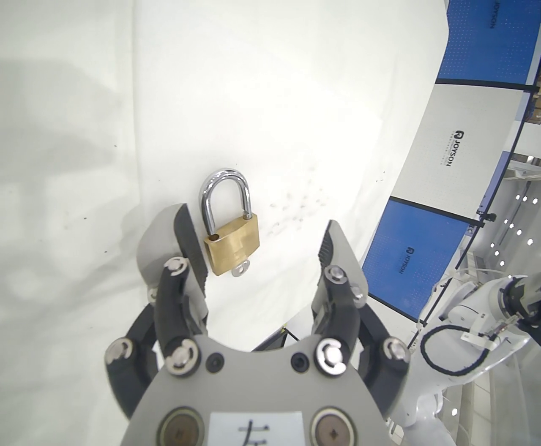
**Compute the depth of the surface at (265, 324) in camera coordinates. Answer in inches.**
It's roughly 12 in from the lens.

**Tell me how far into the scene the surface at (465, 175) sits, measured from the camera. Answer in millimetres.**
Close to 2175 mm.

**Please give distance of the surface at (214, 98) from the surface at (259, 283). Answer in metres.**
My estimate is 0.19 m.

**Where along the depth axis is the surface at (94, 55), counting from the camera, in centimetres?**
7 cm.

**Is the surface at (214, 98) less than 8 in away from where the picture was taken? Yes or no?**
yes

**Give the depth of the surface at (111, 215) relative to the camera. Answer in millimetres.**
About 101 mm.

